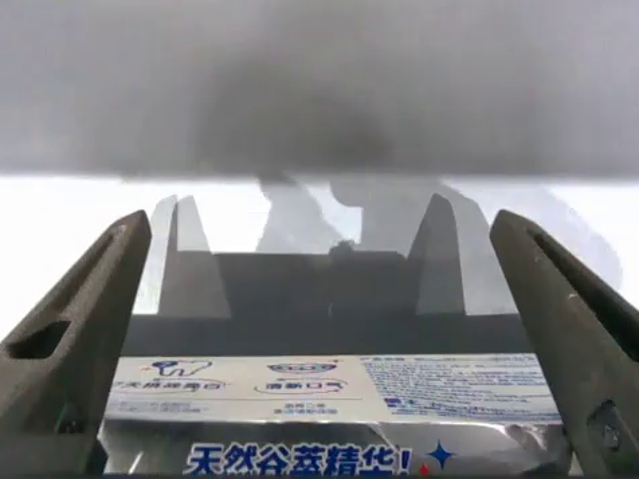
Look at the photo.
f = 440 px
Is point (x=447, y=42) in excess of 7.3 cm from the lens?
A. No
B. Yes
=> B
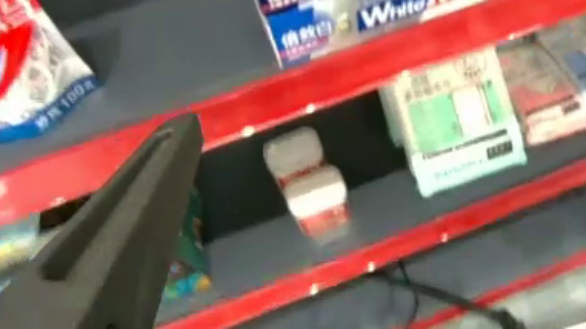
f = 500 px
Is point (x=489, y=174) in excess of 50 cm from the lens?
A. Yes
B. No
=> A
